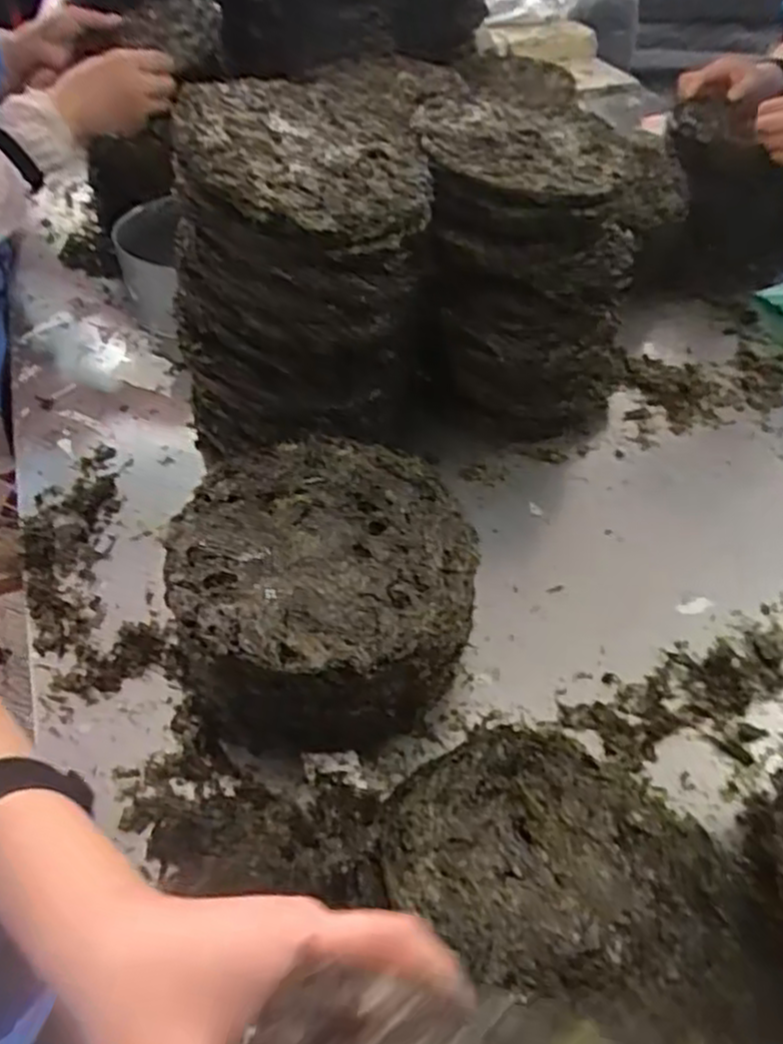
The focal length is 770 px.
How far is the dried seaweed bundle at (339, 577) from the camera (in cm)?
54.6
